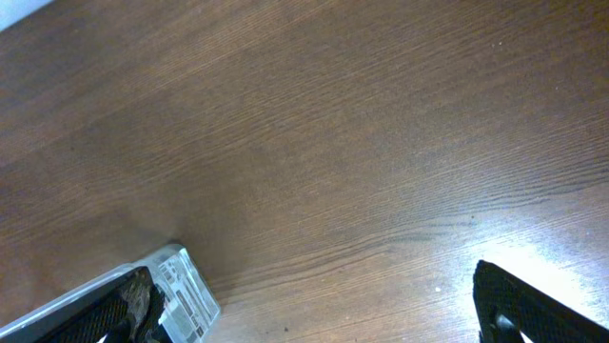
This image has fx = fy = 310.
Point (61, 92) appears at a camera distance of 15.1 inches.
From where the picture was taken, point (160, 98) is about 14.4 inches away.
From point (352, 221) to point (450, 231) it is 4.2 inches.
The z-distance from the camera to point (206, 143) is 14.4 inches.
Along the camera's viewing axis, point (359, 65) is 13.0 inches out.
